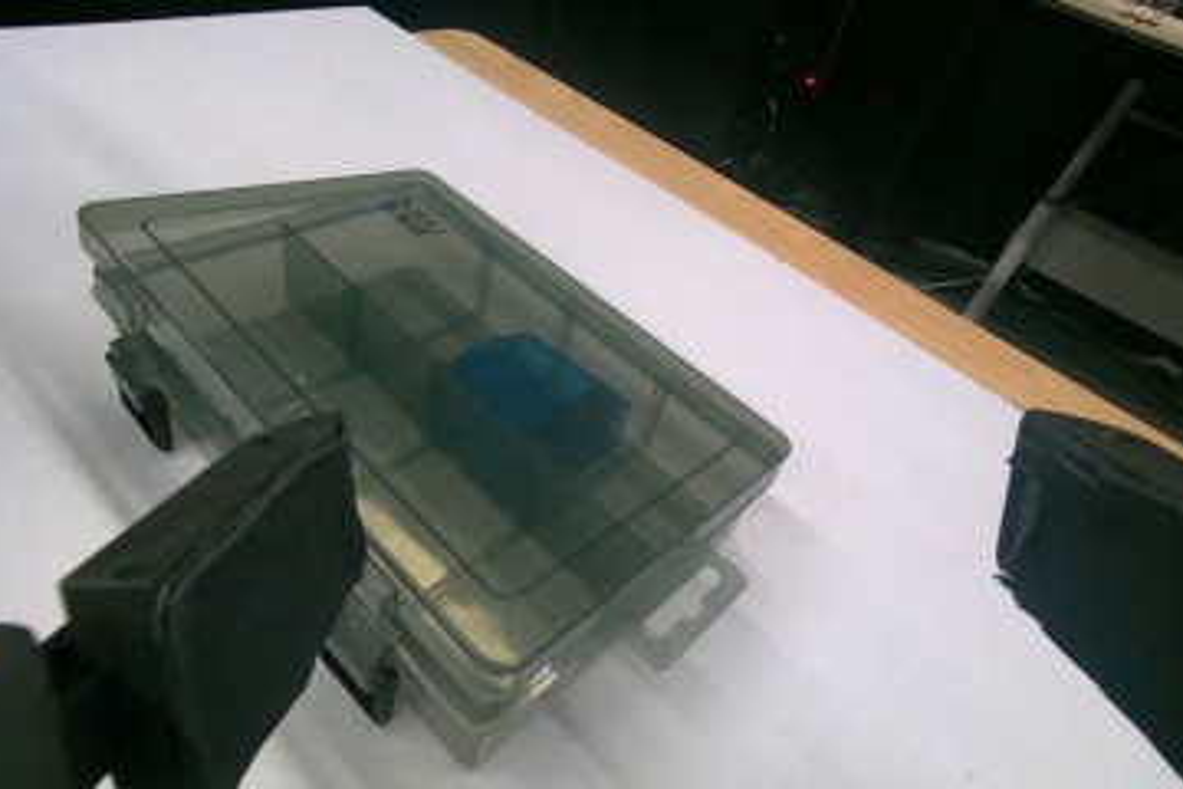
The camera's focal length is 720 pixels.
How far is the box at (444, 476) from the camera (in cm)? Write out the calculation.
True size: about 21.9 cm
Edges: (83, 208), (679, 650)
Apparent size = sqrt((679 - 83)^2 + (650 - 208)^2) = 742 px
Distance = focal length * true size / apparent size = 720 * 21.9 / 742 = 21.3 cm
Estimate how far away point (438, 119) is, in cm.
45.4
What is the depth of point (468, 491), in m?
0.248
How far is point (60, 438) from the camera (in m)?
0.229
